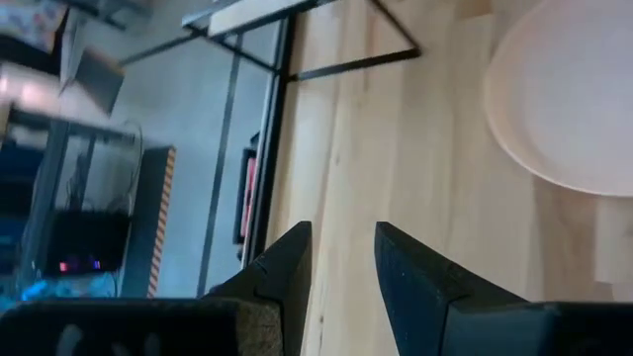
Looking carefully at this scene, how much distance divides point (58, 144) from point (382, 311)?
3.03m

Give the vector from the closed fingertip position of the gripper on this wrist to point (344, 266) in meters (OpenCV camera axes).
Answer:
(0.021, 0.083, 0.273)

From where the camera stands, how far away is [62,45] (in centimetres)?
370.1

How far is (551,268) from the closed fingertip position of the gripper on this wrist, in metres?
0.25

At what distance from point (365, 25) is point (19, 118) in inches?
119.72

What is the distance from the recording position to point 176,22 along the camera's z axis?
265.9cm

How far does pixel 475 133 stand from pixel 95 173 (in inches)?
126.83

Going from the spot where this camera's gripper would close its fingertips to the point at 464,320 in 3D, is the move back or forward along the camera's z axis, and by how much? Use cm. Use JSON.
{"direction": "back", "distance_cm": 5.5}

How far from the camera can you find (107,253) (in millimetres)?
2498

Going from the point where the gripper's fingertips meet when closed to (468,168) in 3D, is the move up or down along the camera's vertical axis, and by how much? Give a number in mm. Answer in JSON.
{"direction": "up", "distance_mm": 31}

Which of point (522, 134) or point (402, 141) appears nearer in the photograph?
point (522, 134)

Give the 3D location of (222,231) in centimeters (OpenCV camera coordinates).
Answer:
(-57.0, 30.2, 189.1)

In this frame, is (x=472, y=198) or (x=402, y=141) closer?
(x=472, y=198)

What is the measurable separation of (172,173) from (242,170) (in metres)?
1.46

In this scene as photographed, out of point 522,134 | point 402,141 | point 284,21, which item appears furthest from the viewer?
point 284,21

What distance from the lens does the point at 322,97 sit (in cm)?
44.3

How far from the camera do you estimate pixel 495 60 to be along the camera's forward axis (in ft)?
1.04

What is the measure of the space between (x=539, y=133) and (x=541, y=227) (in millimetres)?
83

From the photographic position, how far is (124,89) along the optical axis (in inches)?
122.60

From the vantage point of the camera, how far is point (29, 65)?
3.45 m

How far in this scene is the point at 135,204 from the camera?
2.60 m

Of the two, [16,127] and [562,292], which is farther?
[16,127]

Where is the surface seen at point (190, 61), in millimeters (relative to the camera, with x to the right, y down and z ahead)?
(-978, -909, 2432)

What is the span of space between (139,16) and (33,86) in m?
1.48

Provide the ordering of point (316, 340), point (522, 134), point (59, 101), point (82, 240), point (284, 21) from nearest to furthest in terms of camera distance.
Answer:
point (522, 134), point (316, 340), point (284, 21), point (82, 240), point (59, 101)

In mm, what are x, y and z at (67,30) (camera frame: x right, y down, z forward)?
(-3019, -1814, 3813)

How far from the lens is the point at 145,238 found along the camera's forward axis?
242.6 cm
